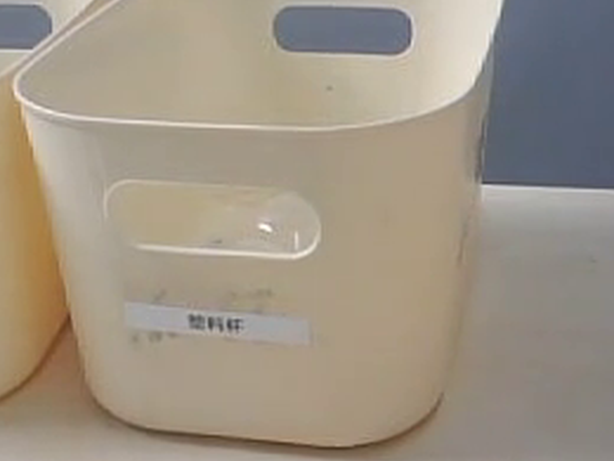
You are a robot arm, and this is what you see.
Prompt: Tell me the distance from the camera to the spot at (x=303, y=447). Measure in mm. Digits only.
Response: 470

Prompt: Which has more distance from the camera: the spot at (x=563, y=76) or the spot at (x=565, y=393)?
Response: spot at (x=563, y=76)

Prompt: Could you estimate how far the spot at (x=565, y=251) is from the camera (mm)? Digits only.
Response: 612

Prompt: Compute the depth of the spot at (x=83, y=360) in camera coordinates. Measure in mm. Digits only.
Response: 489

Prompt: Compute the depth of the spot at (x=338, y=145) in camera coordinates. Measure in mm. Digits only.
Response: 390

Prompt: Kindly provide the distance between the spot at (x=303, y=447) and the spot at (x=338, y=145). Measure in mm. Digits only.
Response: 142

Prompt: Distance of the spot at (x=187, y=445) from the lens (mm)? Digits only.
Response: 476

